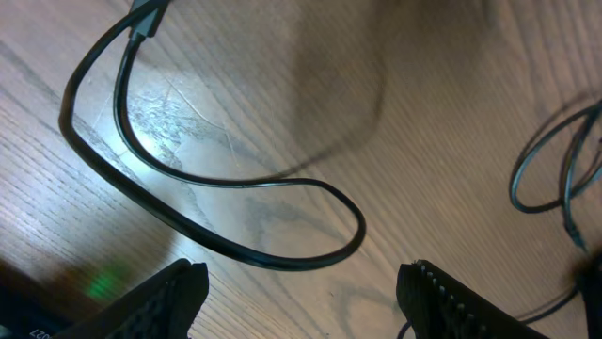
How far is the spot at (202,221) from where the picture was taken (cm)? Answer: 23.2 centimetres.
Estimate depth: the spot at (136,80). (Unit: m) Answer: 0.194 metres.
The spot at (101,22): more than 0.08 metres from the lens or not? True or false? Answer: True.
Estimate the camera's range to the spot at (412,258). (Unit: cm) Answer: 27.2 centimetres.
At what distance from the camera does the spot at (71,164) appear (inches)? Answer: 8.0 inches.
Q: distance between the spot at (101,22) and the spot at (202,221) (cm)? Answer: 14.5 centimetres.
